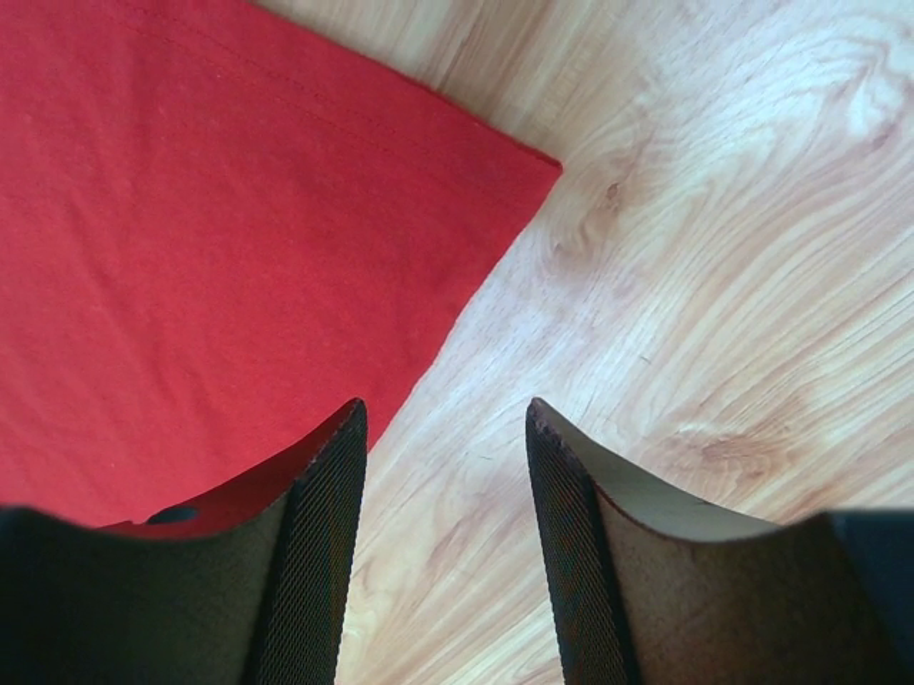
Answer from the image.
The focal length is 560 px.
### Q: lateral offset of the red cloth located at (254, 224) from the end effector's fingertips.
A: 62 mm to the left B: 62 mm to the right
A

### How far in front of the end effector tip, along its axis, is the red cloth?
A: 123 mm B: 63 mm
B

